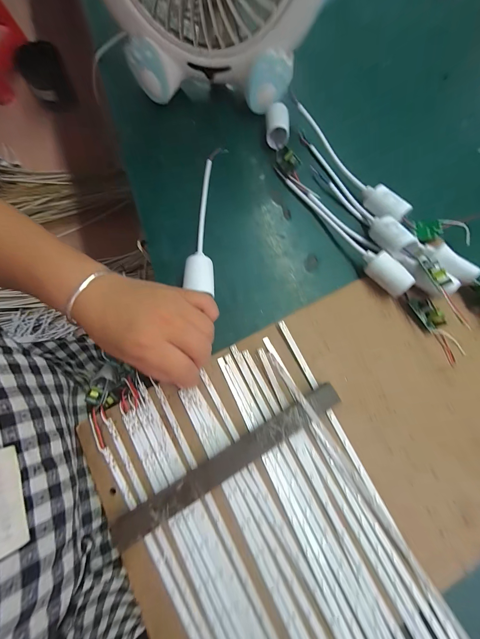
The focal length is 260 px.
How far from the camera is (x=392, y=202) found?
0.909 ft

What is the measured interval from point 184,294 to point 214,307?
3.0 centimetres

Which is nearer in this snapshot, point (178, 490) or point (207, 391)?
point (178, 490)

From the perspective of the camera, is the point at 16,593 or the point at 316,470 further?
the point at 316,470

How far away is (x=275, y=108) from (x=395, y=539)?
1.484ft

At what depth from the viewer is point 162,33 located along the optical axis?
28.2cm

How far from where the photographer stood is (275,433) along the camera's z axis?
0.225 meters

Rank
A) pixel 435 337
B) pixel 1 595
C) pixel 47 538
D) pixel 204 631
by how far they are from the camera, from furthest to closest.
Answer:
pixel 435 337
pixel 204 631
pixel 47 538
pixel 1 595

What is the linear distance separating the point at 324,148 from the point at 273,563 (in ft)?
1.410

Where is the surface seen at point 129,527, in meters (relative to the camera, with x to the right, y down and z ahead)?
(-0.088, 0.167, 0.207)

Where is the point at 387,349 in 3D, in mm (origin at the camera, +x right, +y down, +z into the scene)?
(151, 31, 263)

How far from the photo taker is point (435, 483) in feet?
0.770

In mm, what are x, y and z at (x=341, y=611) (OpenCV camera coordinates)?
(81, 234, 206)

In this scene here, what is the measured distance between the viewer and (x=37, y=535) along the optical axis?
0.158m

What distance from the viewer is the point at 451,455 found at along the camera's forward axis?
0.240 m

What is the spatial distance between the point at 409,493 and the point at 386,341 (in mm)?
138

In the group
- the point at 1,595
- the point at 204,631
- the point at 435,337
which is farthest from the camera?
the point at 435,337

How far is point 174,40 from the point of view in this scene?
0.938 feet

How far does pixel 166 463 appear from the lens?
232 millimetres

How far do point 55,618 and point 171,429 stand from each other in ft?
0.405

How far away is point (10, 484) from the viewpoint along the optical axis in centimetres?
15.8

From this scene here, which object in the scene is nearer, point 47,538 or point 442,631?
point 47,538

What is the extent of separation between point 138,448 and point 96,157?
1643 millimetres
